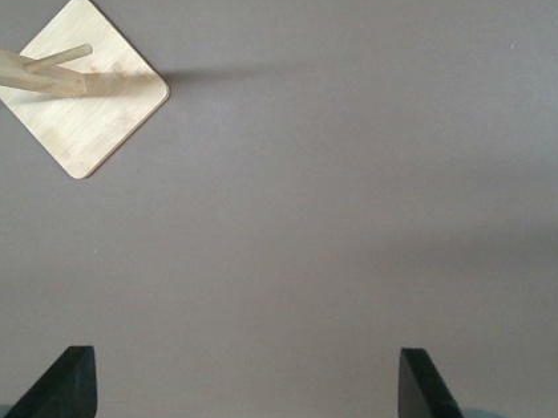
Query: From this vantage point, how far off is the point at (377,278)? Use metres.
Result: around 0.610 m
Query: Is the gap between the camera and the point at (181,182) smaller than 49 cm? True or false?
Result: false
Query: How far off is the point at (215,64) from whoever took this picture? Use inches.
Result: around 23.4 in
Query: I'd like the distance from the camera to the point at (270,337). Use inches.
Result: around 24.8 in
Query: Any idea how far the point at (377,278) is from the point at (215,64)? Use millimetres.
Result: around 315 mm
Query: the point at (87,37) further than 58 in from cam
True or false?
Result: false
